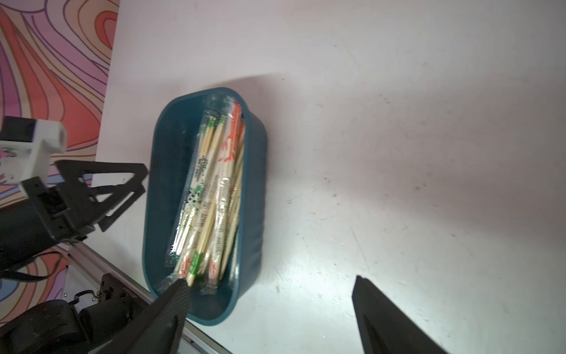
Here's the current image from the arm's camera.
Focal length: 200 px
Please estimate how far the box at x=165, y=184 lies ahead of the gripper tips along its pointing axis. Give it in millimeters. Reply in plain English.
Answer: Around 201 millimeters forward.
what sideways move puts the gripper in line with the box in millimeters? Reply in plain English.
Answer: It comes to 169 millimeters left.
